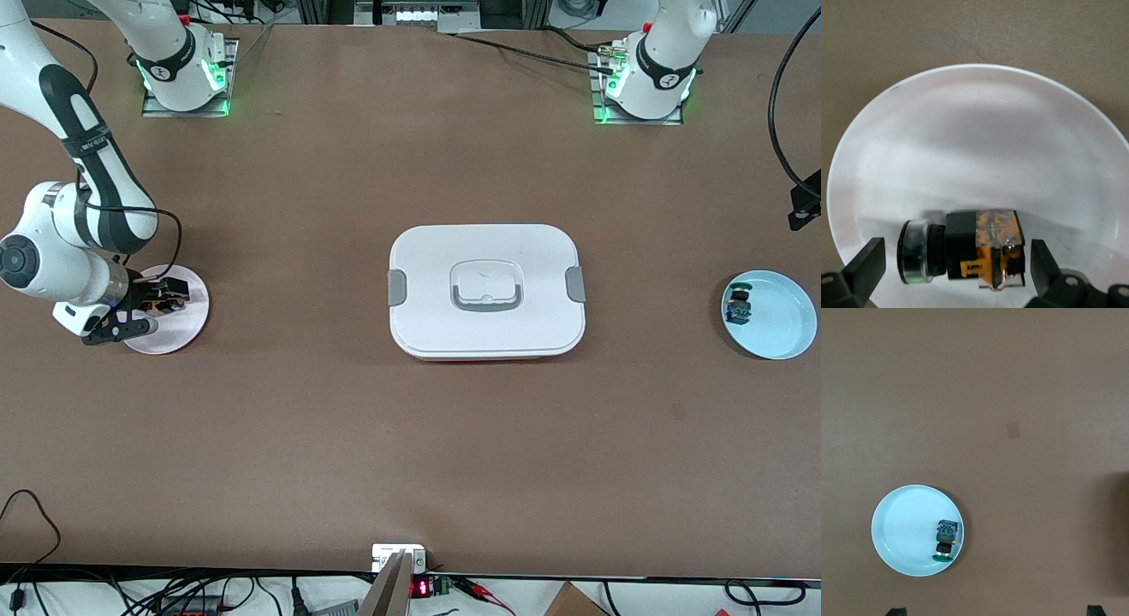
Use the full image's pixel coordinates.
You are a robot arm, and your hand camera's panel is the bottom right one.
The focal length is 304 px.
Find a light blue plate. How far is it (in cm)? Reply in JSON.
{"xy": [906, 534], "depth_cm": 61.3}
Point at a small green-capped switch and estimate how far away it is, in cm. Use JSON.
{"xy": [947, 540], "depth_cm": 58.5}
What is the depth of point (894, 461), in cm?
60.3
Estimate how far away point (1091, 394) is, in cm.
58.6
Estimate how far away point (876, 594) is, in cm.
62.9
